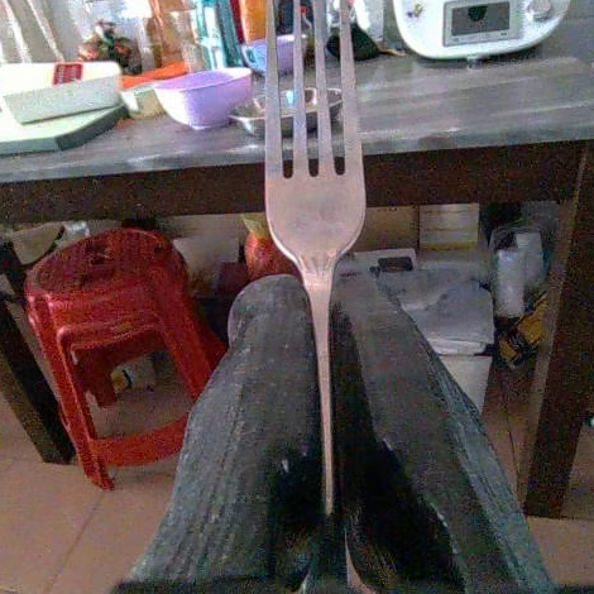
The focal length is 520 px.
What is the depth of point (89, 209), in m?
0.750
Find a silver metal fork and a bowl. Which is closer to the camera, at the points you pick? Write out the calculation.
Silver metal fork: at (315, 214), depth ≈ 10.8 cm
Bowl: at (200, 100), depth ≈ 68.2 cm
Comparison: 10.8 < 68.2
Answer: silver metal fork
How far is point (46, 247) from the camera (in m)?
1.388
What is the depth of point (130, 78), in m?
1.035
